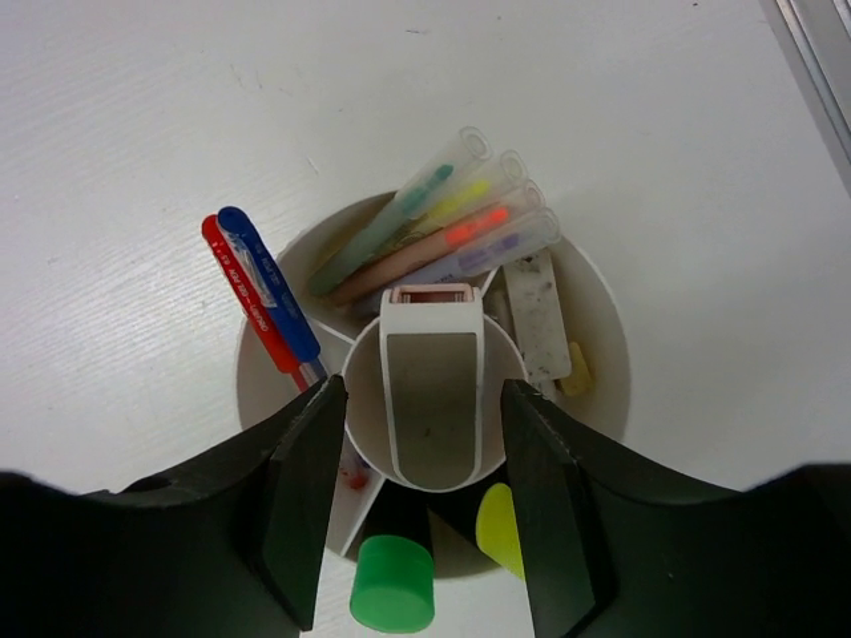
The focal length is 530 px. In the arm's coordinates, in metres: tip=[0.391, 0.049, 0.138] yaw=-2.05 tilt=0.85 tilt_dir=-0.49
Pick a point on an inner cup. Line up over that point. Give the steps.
Inner cup: pixel (503, 362)
Where the gripper would land: (421, 390)
Error right in the image ≈ 0.027 m
Error up in the image ≈ 0.006 m
Image right, in the arm's axes = (cos(yaw), sin(yaw)) = (cos(-2.05), sin(-2.05)) = (-0.461, -0.887)
Image up, in the arm's axes = (-sin(yaw), cos(yaw)) = (0.887, -0.461)
Move = error right × image right + error up × image up = 0.027 × (-0.461, -0.887) + 0.006 × (0.887, -0.461) = (-0.007, -0.027) m
Goal = tip + move = (0.391, 0.049) + (-0.007, -0.027) = (0.384, 0.022) m
Distance to move = √((-0.007)² + (-0.027)²) = 0.028 m
Already lined up (within 0.02 m)? 0.028 ≥ 0.02, so no
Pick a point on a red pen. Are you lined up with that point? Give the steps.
Red pen: pixel (275, 346)
Where the gripper would land: (421, 390)
Error right in the image ≈ -0.053 m
Error up in the image ≈ 0.011 m
Image right, in the arm's axes = (cos(yaw), sin(yaw)) = (cos(-2.05), sin(-2.05)) = (-0.461, -0.887)
Image up, in the arm's axes = (-sin(yaw), cos(yaw)) = (0.887, -0.461)
Move = error right × image right + error up × image up = -0.053 × (-0.461, -0.887) + 0.011 × (0.887, -0.461) = (0.034, 0.042) m
Goal = tip + move = (0.391, 0.049) + (0.034, 0.042) = (0.425, 0.091) m
Distance to move = √(0.034² + 0.042²) = 0.054 m
Lined up (within 0.02 m)? 0.054 ≥ 0.02, so no
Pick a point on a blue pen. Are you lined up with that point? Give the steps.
Blue pen: pixel (241, 233)
Where the gripper would land: (421, 390)
Error right in the image ≈ -0.057 m
Error up in the image ≈ 0.048 m
Image right, in the arm's axes = (cos(yaw), sin(yaw)) = (cos(-2.05), sin(-2.05)) = (-0.461, -0.887)
Image up, in the arm's axes = (-sin(yaw), cos(yaw)) = (0.887, -0.461)
Move = error right × image right + error up × image up = -0.057 × (-0.461, -0.887) + 0.048 × (0.887, -0.461) = (0.069, 0.028) m
Goal = tip + move = (0.391, 0.049) + (0.069, 0.028) = (0.460, 0.077) m
Distance to move = √(0.069² + 0.028²) = 0.074 m
Lined up (within 0.02 m)? 0.074 ≥ 0.02, so no
